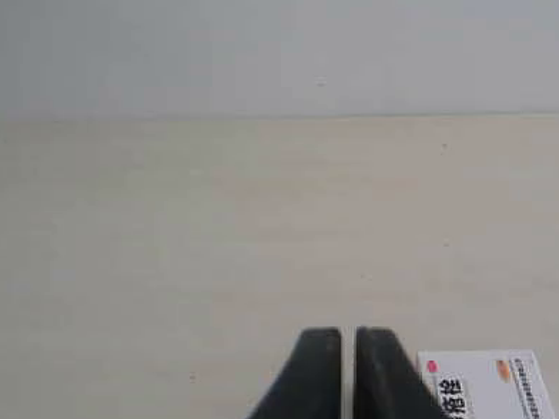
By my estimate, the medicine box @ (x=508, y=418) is 0.34 m from the camera.
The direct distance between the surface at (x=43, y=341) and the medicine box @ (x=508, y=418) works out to 0.26 m.
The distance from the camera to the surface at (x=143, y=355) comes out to 0.40 m.
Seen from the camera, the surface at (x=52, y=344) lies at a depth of 0.42 m.
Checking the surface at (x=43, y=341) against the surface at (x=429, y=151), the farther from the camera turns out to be the surface at (x=429, y=151).
